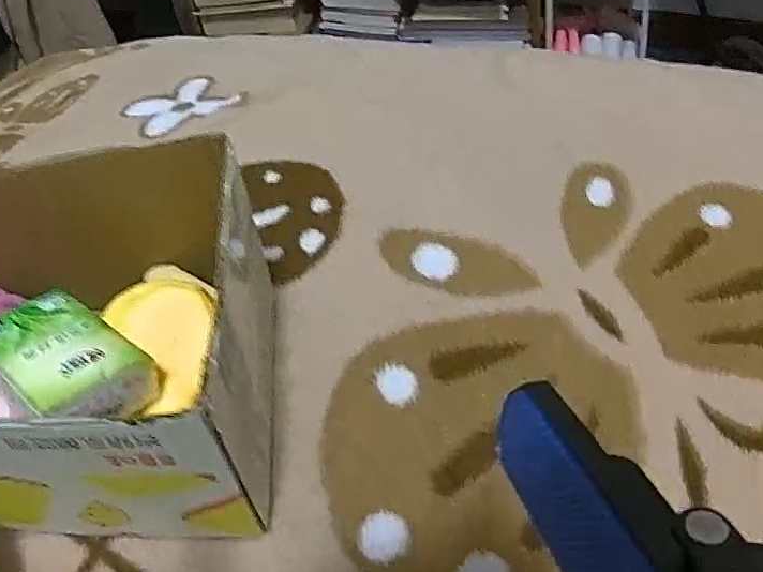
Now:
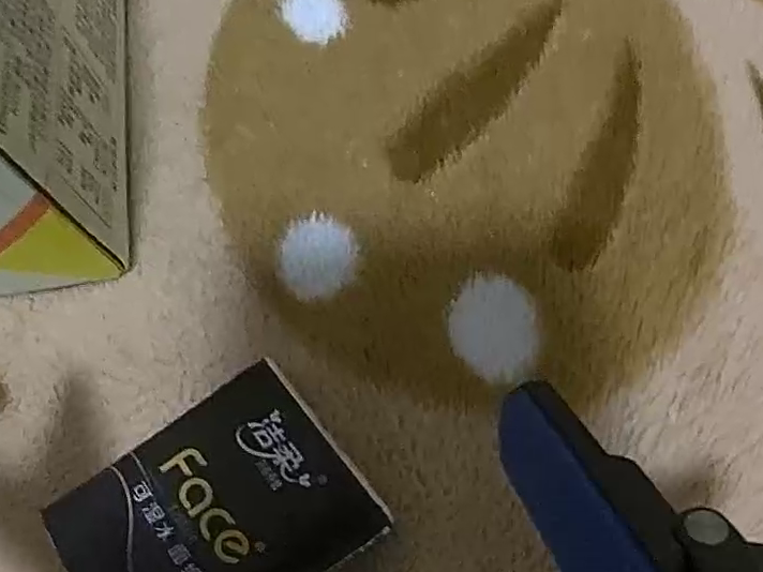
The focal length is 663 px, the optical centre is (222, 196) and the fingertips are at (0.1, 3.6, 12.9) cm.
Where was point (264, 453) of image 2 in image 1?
out of view
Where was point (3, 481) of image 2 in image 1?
out of view
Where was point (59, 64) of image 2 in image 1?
[251, 414]
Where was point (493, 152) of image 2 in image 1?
[495, 480]
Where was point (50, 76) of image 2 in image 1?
[250, 423]
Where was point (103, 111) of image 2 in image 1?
[263, 436]
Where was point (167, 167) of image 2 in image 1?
[296, 472]
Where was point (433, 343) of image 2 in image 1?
out of view
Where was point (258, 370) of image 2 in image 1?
out of view
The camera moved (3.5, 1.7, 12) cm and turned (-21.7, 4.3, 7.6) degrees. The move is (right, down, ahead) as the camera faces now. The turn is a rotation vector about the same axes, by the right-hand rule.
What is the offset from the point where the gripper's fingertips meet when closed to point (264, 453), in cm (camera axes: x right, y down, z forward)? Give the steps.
Match in image 1: out of view, so can't triangulate
Depth by eye ≈ 12.7 cm
Right of the camera ≈ 0.8 cm
Down from the camera ≈ 5.2 cm
Offset = (right, down, depth) − fingertips = (0.8, 5.2, 12.7) − (0.1, 3.6, 12.9) = (0.7, 1.6, -0.2) cm
Between the fingers? maybe
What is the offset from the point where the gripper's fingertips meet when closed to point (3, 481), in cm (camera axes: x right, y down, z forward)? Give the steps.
Match in image 1: out of view, so can't triangulate
Depth by eye ≈ 15.7 cm
Right of the camera ≈ -5.8 cm
Down from the camera ≈ 7.6 cm
Offset = (right, down, depth) − fingertips = (-5.8, 7.6, 15.7) − (0.1, 3.6, 12.9) = (-5.9, 4.0, 2.8) cm
Between the fingers? no
